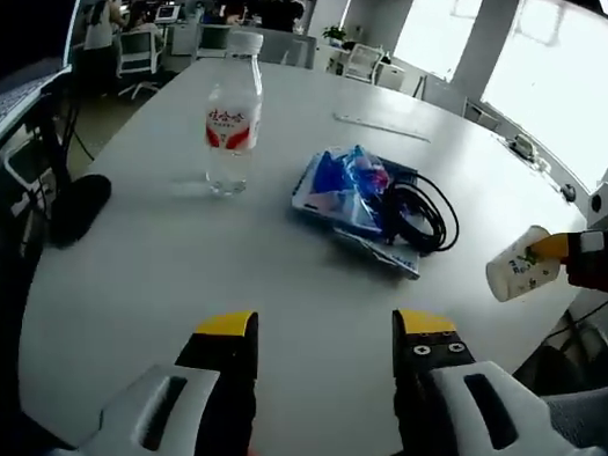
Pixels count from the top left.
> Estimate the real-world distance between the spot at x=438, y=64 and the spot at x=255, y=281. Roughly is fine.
roughly 4038 millimeters
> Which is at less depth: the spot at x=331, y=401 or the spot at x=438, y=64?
the spot at x=331, y=401
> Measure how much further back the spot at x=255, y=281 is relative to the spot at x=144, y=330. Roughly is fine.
roughly 57 millimeters
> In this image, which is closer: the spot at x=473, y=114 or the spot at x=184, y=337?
the spot at x=184, y=337
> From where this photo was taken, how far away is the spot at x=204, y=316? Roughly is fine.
roughly 172 millimeters
